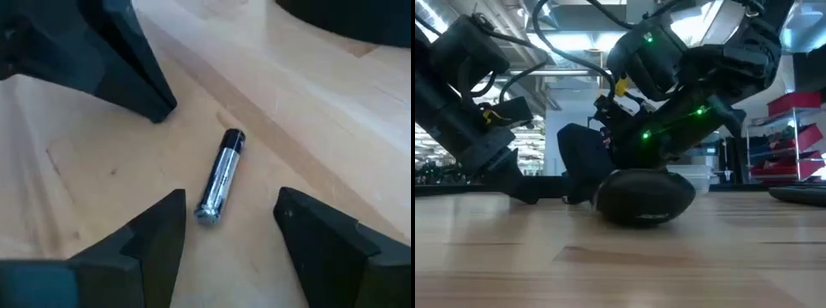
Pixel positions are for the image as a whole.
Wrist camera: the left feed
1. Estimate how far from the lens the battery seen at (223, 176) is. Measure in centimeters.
Approximately 11.1 centimeters.
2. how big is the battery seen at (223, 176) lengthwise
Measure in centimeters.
Approximately 4.5 centimeters.
